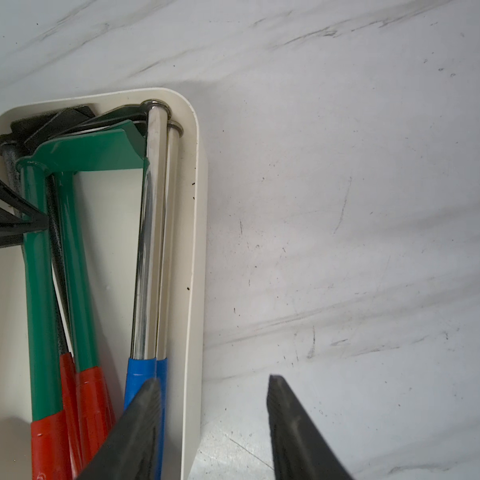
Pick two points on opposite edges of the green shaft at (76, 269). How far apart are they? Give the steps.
Real span ≈ 21.8 cm
Edge pixels: (67, 171), (86, 368)
Span in pixels = √((86 − 67)² + (368 − 171)²) = 198 px
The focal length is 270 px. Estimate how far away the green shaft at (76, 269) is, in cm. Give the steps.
Distance from the camera = focal length × real span / span in pixels = 270 × 21.8 / 198 = 29.7 cm
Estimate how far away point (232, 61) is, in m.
0.356
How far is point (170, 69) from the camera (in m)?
0.370
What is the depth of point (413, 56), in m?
0.316
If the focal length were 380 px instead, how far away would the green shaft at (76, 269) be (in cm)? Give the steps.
Distance from the camera = focal length × real span / span in pixels = 380 × 21.8 / 198 = 41.8 cm
